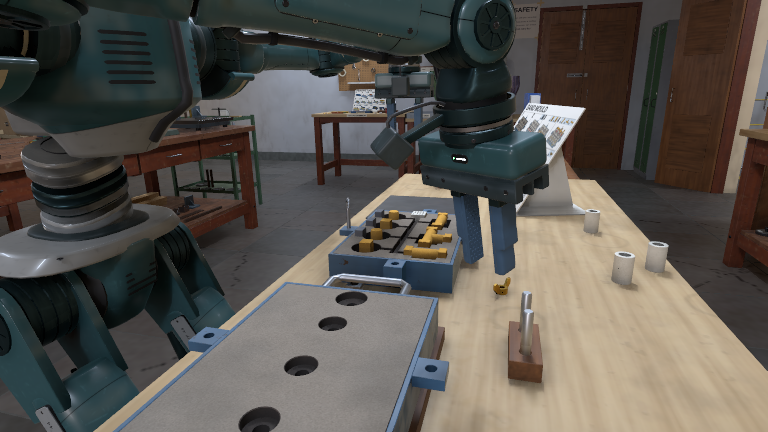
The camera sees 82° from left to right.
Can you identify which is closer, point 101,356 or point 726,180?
point 101,356

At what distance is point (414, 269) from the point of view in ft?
2.34

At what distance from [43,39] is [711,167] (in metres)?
5.58

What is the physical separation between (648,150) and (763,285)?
10.496 feet

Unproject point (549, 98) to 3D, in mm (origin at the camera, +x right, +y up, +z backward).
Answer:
(2260, 1605, -6029)

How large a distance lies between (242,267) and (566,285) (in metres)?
2.52

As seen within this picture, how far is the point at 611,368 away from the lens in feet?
1.68

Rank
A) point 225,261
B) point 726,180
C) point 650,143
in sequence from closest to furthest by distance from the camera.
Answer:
point 225,261 < point 726,180 < point 650,143

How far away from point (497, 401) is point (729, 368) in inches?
11.19

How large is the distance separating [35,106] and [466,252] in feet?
1.75

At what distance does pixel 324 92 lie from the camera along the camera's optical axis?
22.514ft

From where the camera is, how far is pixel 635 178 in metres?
5.46

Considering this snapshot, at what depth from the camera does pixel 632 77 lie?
18.703 feet

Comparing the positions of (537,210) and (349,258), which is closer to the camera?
(349,258)

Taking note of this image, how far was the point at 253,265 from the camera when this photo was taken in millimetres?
2944

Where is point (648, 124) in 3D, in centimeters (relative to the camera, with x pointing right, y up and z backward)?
(322.1, 111.4, -537.6)

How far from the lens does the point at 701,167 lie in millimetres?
4669

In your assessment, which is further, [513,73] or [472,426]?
[513,73]

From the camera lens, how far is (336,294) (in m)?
0.56

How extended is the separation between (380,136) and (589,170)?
635.6 centimetres

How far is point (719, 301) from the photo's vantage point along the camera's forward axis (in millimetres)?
2348

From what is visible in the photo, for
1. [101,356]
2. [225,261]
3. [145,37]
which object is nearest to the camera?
[145,37]

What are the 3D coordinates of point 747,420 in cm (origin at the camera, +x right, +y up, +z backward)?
(35.4, -19.9, -43.0)
